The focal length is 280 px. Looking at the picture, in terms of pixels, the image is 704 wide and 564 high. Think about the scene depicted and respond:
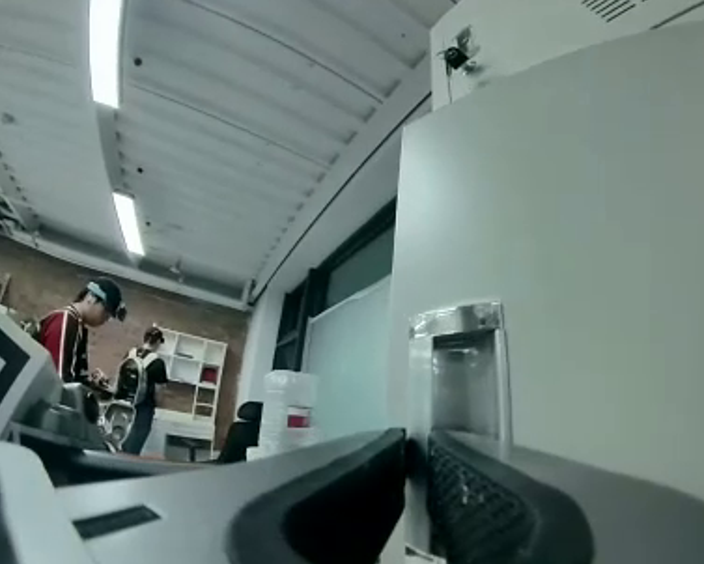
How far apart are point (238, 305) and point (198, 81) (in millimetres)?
3369

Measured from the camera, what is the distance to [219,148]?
7.027ft

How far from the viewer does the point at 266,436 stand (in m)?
1.310

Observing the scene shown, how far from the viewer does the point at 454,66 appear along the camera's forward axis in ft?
0.838

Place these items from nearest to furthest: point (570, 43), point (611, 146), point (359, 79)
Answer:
point (611, 146) < point (570, 43) < point (359, 79)

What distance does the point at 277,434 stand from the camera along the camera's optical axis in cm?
126.9

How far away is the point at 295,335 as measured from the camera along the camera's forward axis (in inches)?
121.65

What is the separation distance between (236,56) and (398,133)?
1.116 m

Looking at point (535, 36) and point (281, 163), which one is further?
point (281, 163)

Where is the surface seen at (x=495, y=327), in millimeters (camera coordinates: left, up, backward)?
(-53, -17, -96)

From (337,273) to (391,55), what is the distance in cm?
200.1

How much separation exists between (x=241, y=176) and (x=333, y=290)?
136.2cm

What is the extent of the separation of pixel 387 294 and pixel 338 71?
1416 millimetres

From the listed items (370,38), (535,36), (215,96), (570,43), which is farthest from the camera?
(215,96)

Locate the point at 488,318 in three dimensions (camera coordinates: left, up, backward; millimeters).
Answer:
(-52, -14, -99)

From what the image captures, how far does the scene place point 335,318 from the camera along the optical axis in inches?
97.09

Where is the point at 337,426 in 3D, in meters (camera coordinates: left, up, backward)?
(0.137, -1.054, -1.956)

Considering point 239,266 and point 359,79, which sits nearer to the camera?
point 359,79

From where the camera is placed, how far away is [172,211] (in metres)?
2.964

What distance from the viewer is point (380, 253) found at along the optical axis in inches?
85.53

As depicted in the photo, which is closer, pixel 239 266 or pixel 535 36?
pixel 535 36

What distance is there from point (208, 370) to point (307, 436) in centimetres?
326.9

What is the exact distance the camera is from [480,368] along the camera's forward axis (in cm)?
9.6
